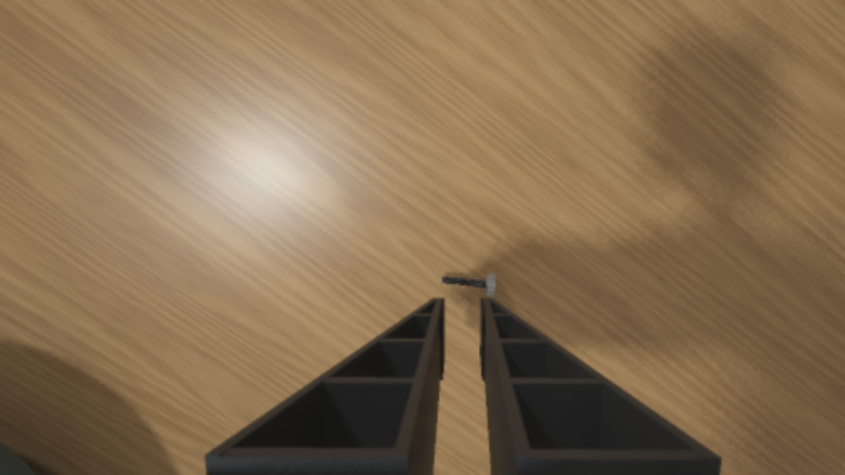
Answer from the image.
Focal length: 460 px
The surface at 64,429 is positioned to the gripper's left.
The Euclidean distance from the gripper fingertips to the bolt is 1.9 cm.
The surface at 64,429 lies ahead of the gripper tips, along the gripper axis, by 1.9 cm.
